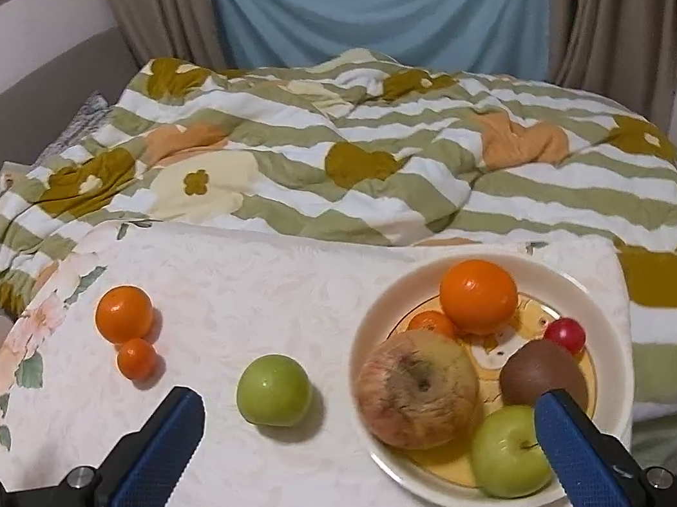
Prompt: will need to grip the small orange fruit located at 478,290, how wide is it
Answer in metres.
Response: 0.056 metres

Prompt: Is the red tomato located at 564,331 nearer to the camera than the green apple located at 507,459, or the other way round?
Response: the green apple

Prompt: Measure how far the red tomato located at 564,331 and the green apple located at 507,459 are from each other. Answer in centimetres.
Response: 11.3 centimetres

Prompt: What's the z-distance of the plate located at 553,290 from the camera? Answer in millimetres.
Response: 289 millimetres

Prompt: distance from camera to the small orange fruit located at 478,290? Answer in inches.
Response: 10.5 inches

